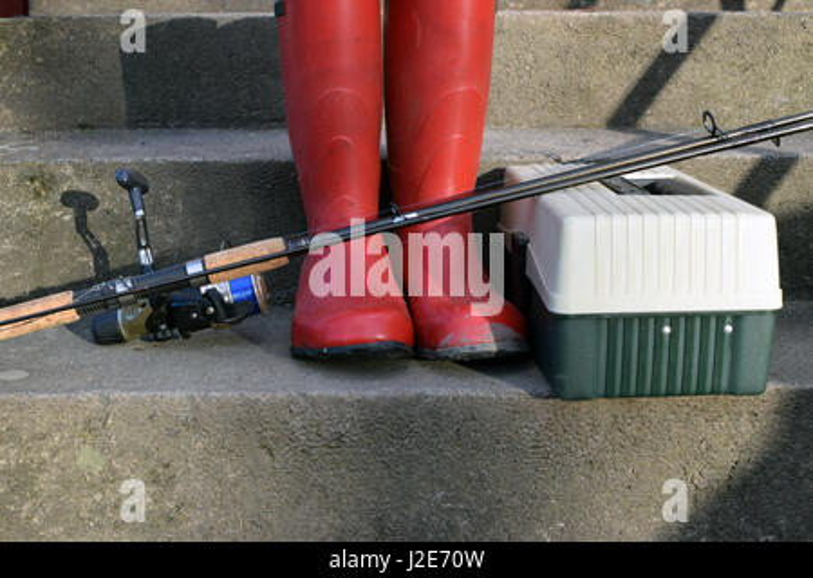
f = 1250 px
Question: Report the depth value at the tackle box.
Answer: 102.4 centimetres

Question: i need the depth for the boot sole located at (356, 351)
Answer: 108.4 centimetres

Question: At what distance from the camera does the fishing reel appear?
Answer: 115.1 centimetres

